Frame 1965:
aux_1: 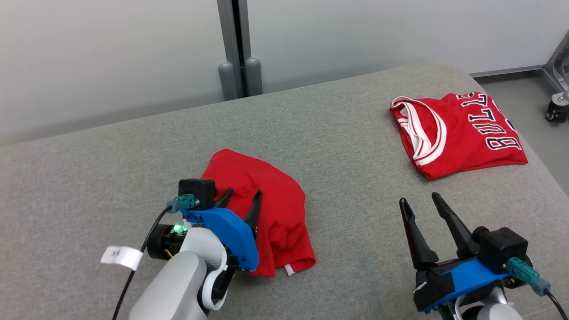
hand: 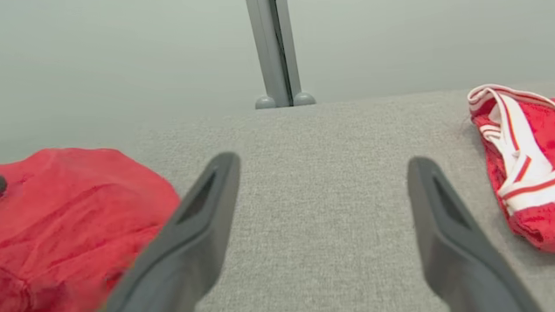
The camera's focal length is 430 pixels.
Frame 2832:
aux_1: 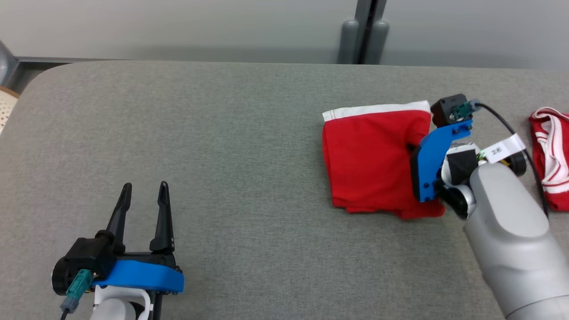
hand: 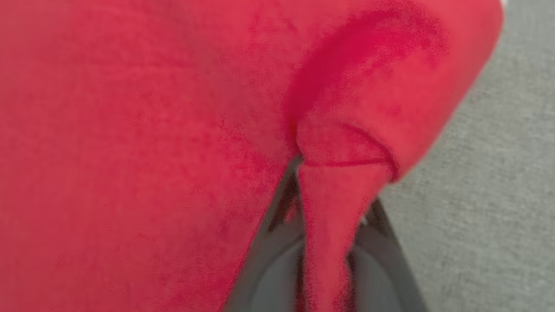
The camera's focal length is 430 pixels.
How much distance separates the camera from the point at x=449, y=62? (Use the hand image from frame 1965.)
686 millimeters.
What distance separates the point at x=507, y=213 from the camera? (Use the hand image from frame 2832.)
139 millimeters.
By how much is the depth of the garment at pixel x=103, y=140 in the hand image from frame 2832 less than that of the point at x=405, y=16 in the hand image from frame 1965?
518 millimeters.
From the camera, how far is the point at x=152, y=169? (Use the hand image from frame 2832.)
132 millimeters.
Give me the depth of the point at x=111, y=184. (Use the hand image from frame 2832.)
135 millimeters.
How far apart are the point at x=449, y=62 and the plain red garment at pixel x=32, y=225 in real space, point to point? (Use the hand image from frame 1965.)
645 millimeters.
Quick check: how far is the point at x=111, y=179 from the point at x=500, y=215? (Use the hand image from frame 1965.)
249 millimeters.
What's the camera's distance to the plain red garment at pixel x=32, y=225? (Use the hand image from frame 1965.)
226 millimeters.
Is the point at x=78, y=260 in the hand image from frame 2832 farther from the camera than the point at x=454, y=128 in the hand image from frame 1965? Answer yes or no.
No.
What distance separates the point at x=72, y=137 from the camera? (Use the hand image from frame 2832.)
138 millimeters.
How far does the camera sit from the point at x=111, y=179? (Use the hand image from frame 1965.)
277 millimeters.
